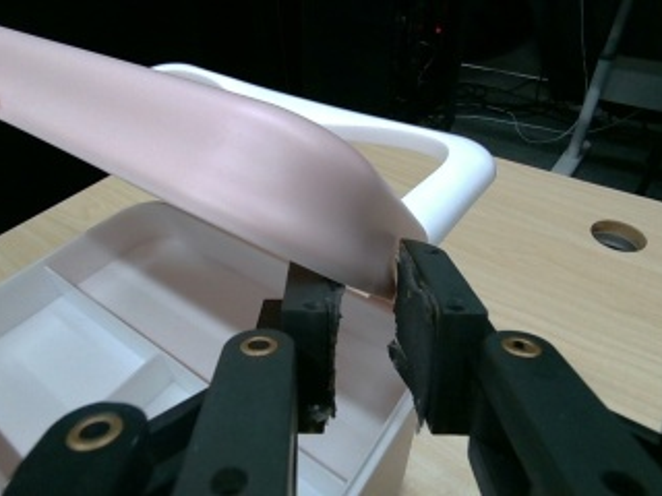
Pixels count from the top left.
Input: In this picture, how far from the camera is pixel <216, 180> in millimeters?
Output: Roughly 84 mm from the viewpoint.
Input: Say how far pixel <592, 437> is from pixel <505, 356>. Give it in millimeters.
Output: About 17 mm.
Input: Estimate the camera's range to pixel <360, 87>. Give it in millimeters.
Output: It's 1628 mm away.
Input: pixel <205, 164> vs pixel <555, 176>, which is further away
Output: Pixel <555, 176>, by depth.
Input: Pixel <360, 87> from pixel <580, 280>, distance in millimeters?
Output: I'd say 1374 mm.
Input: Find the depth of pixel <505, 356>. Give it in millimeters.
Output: I'd estimate 67 mm.
